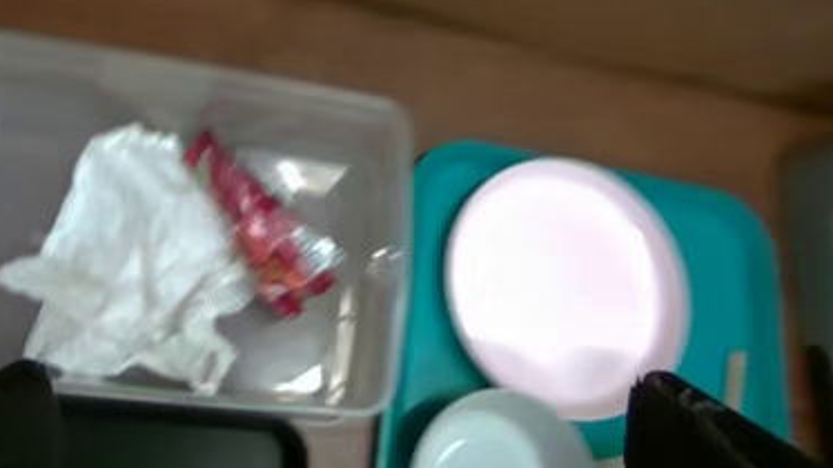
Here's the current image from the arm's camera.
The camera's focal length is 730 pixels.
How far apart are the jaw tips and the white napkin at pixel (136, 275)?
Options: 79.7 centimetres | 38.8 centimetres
38.8 centimetres
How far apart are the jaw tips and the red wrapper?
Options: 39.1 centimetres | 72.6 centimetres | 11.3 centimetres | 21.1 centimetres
39.1 centimetres
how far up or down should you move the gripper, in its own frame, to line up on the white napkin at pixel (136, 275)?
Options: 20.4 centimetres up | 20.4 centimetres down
20.4 centimetres down
